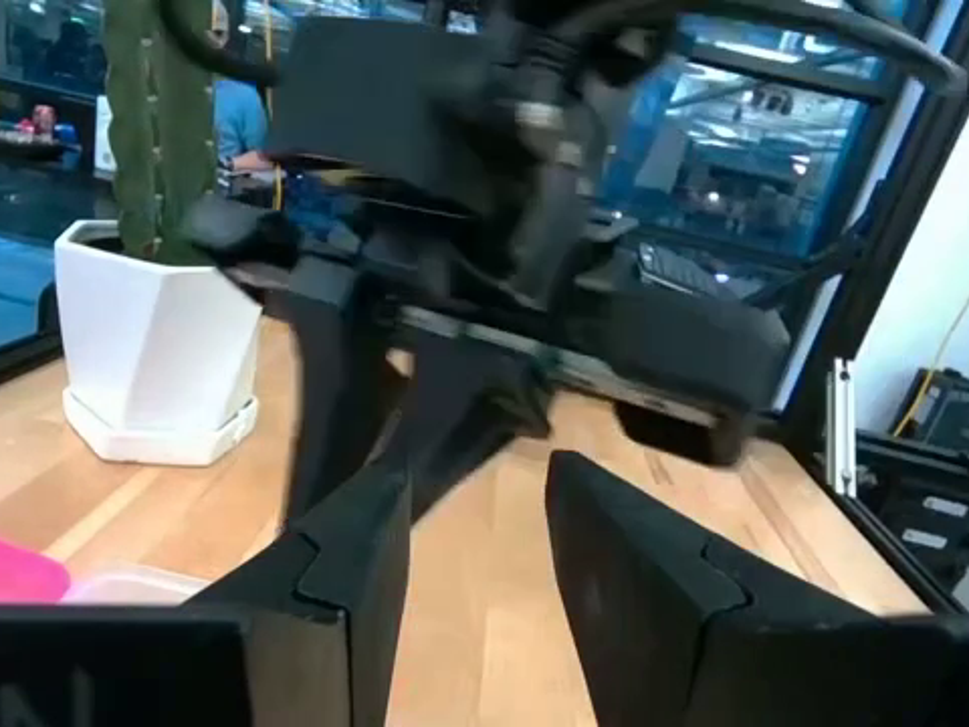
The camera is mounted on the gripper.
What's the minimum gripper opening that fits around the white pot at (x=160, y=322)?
About 12.1 centimeters.

